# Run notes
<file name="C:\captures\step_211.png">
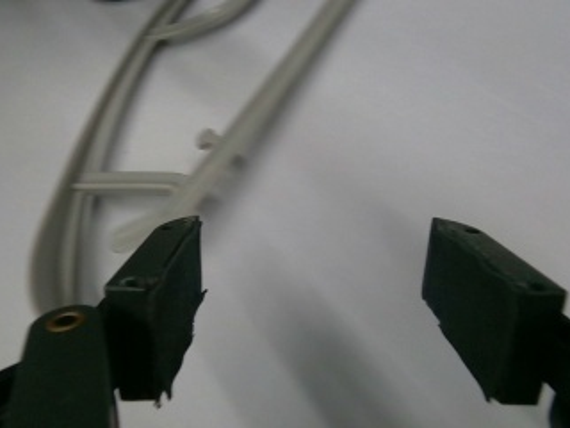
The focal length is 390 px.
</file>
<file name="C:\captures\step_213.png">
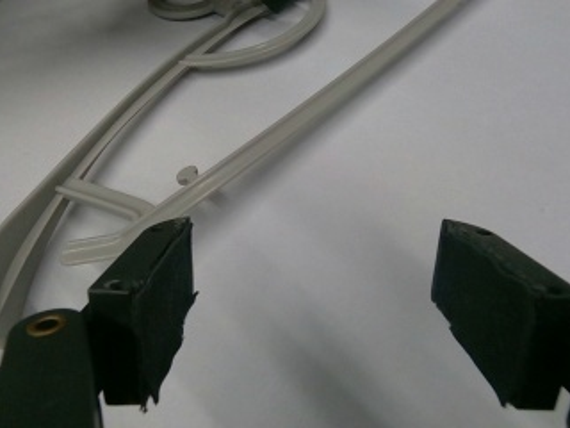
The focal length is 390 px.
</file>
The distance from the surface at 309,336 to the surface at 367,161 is 9 cm.
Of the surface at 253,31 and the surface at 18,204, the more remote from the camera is the surface at 253,31.
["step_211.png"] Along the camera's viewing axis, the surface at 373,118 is 19 cm out.
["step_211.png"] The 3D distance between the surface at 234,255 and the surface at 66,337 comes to 10 cm.
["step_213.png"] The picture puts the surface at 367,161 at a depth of 19 cm.
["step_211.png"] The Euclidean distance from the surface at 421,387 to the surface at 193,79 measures 18 cm.
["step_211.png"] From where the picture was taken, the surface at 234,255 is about 16 cm away.
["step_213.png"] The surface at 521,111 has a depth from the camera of 21 cm.
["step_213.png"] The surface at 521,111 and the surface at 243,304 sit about 18 cm from each other.
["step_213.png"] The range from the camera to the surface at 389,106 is 21 cm.
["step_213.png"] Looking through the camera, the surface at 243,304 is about 15 cm away.
